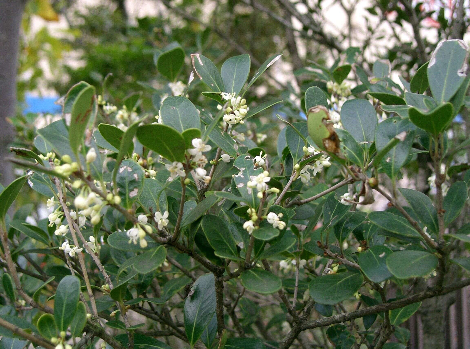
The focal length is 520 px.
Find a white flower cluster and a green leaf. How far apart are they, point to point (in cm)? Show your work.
White flower cluster: pixel (313, 167), depth: about 42.8 cm
Green leaf: pixel (81, 117), depth: about 32.5 cm
Gap in the image plane: about 16.2 cm
Depth gap = 42.8 - 32.5 = 10.3 cm
Total distance = sqrt(gap in the image plane^2 + depth gap^2) = sqrt(16.2^2 + 10.3^2) = 19.2 cm
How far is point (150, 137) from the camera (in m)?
0.34
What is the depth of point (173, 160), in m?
0.36
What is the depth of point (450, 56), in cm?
37.8
